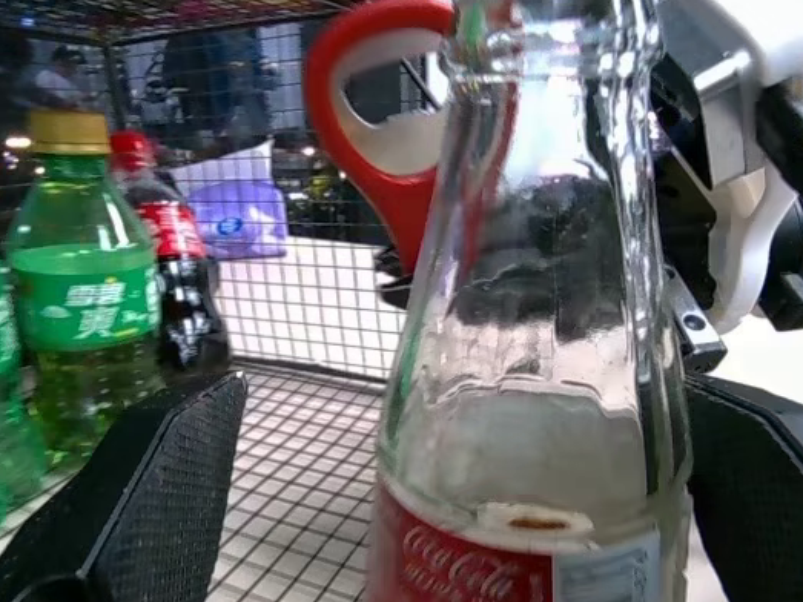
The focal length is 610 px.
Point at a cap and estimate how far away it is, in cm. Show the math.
Location: (66, 132)
Edges: (69, 111), (69, 154)
Apparent size = 154 - 111 = 43 px
Real size ≈ 1.8 cm
Distance = focal length * real size / apparent size = 610 * 1.8 / 43 = 25.5 cm
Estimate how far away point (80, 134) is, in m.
0.25
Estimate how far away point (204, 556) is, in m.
0.08
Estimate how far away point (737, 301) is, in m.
0.17
